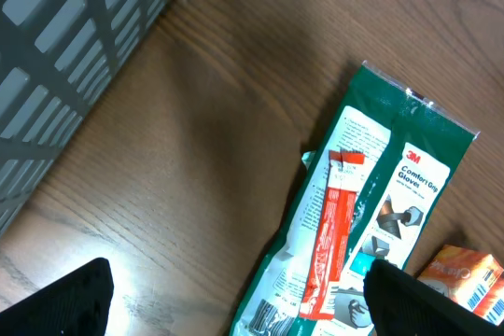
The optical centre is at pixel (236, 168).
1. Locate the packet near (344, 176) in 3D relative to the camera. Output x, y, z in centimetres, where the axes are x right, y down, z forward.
(9.6, 0.8, 26.8)
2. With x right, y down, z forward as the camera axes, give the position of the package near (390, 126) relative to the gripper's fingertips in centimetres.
(14.1, -7.2, 18.0)
